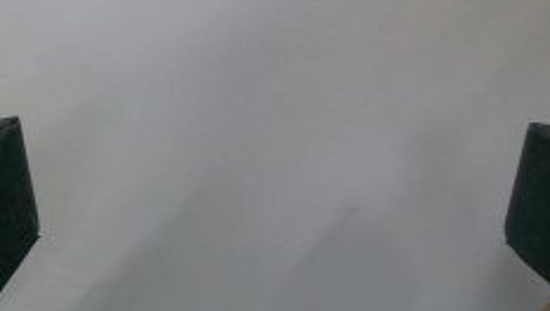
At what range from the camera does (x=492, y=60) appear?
150 mm

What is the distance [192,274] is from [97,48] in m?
0.077

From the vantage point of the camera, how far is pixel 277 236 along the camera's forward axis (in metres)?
0.127

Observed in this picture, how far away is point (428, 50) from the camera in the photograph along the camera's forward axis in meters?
0.151

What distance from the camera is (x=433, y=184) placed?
0.133m

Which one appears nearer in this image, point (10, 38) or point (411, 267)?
point (411, 267)

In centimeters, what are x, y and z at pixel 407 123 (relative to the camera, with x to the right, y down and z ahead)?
(3.5, -0.9, 14.1)

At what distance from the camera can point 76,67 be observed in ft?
0.494

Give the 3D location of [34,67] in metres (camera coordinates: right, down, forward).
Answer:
(-0.074, -0.027, 0.151)

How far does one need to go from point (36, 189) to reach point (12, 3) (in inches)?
2.77

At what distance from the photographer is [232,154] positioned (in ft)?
0.450

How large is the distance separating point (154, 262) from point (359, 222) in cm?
5.2

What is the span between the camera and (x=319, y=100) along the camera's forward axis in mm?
144

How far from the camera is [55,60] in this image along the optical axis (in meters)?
0.152

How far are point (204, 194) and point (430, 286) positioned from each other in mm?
59

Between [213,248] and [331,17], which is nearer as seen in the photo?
[213,248]

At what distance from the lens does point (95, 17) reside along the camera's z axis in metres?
0.159

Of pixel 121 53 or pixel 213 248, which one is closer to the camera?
pixel 213 248

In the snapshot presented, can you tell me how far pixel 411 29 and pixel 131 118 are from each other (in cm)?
8.6

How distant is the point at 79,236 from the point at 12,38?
0.073 metres

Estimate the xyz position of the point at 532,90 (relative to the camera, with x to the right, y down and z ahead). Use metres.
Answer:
(0.070, -0.018, 0.145)
